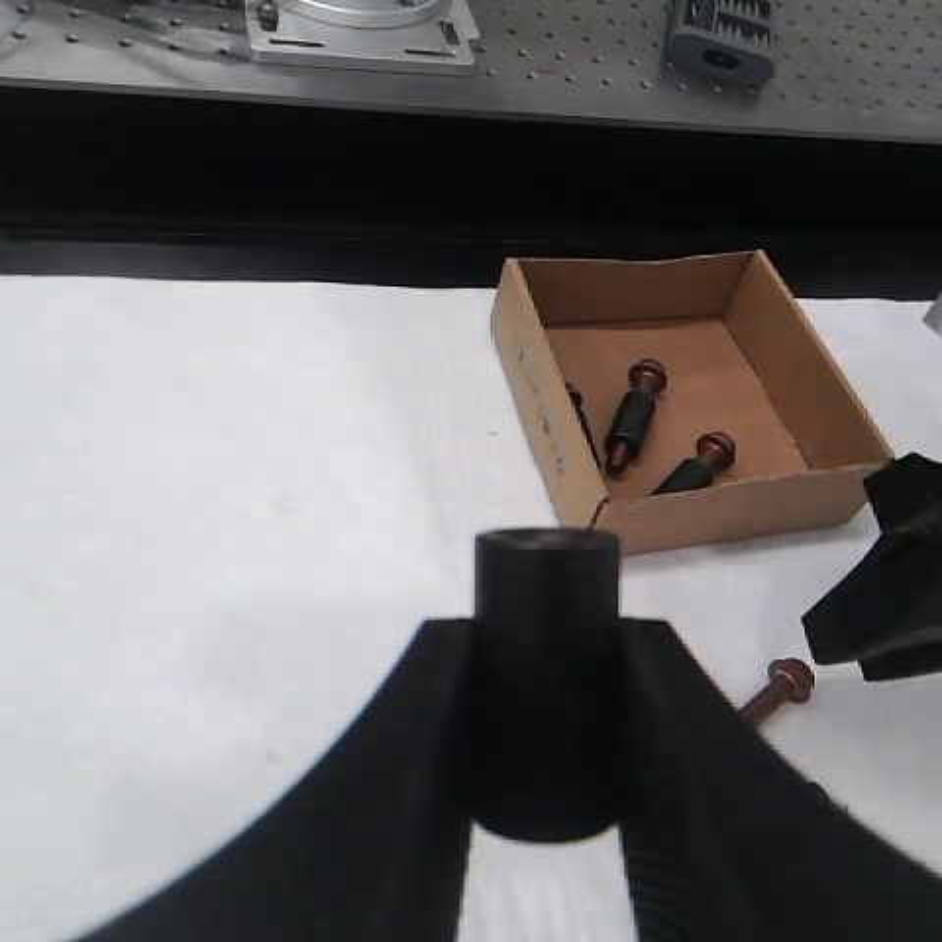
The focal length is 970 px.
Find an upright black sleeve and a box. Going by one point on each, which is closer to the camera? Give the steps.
Upright black sleeve: at (544, 585), depth: about 10.7 cm
Box: at (740, 507), depth: about 42.8 cm
Comparison: 10.7 < 42.8
Answer: upright black sleeve
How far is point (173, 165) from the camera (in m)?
0.53
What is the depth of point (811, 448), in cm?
48.9
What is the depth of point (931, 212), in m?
0.68
